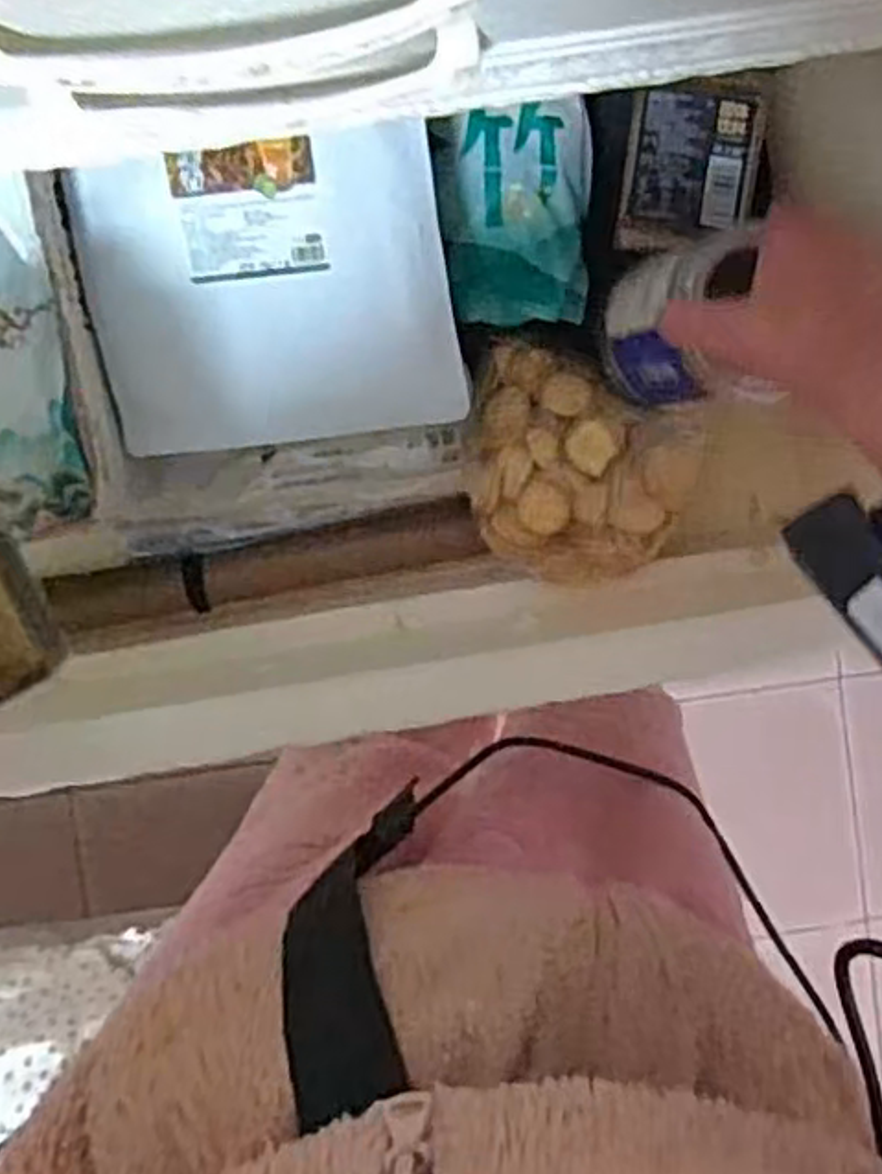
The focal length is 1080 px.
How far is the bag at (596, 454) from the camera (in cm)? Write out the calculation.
Edges: (467, 429), (681, 518)
True size ~ 12.4 cm
Apparent size = sqrt((681 - 467)**2 + (518 - 429)**2) = 232 px
Depth = focal length * true size / apparent size = 1080 * 12.4 / 232 = 57.7 cm
